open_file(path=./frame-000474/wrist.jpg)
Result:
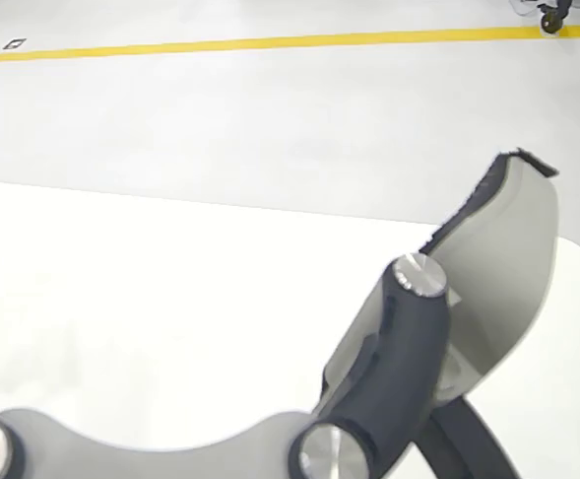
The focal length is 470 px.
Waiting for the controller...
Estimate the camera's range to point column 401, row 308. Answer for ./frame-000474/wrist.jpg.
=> 8.0cm.
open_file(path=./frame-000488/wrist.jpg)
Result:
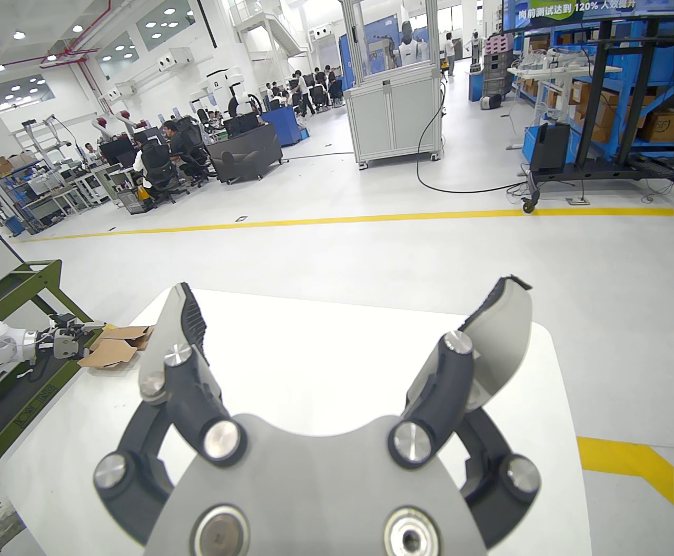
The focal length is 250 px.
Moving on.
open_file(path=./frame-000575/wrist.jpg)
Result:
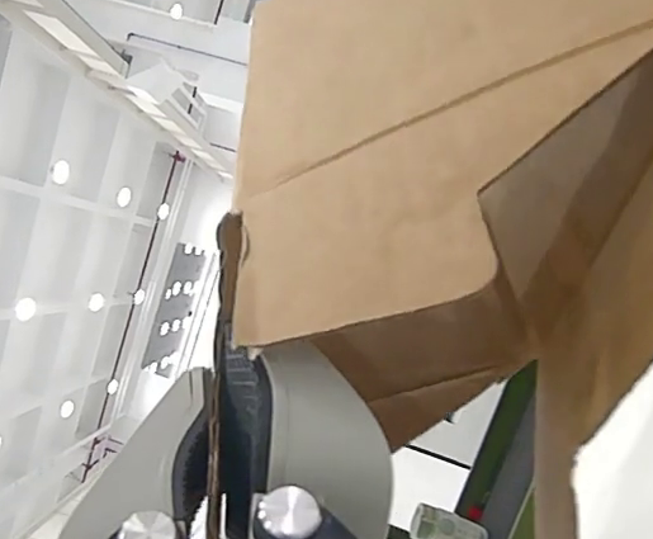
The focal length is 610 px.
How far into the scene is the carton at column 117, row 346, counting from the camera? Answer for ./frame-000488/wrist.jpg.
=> 59.5cm.
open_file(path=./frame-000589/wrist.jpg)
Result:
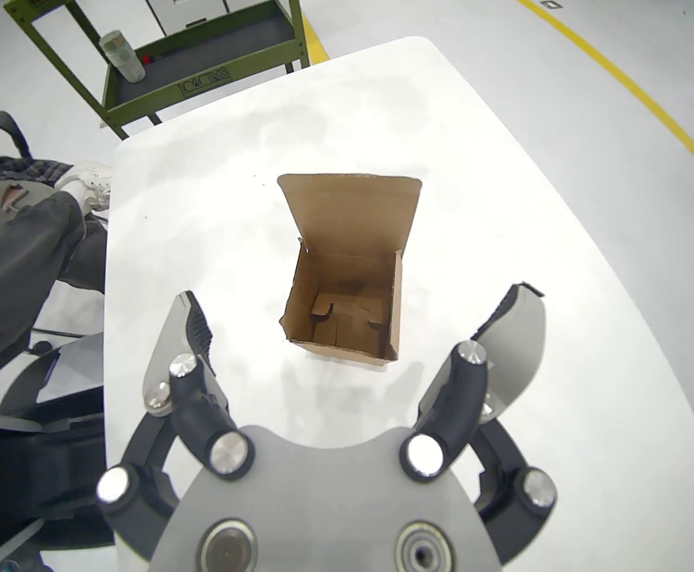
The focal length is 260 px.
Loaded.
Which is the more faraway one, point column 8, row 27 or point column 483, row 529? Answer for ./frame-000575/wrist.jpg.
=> Point column 8, row 27.
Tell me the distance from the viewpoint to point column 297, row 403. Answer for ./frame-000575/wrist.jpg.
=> 9.9cm.
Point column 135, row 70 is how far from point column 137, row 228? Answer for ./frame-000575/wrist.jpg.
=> 198.6cm.
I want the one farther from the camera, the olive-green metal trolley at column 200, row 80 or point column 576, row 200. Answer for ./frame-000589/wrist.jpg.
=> Point column 576, row 200.
